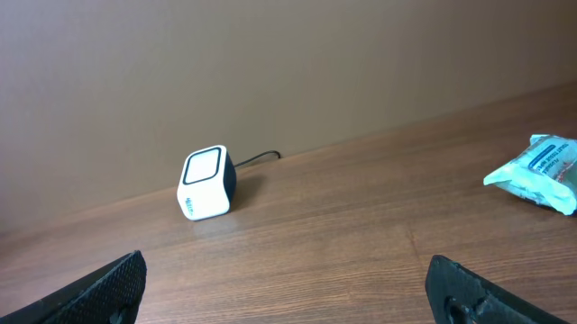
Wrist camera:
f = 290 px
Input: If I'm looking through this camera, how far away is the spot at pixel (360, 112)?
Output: 57.9 cm
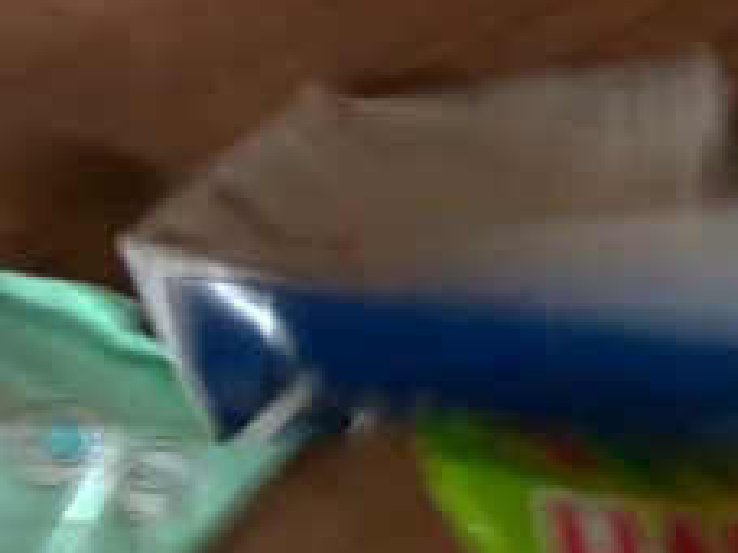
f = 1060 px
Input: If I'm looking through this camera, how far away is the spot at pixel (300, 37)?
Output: 21.2 cm
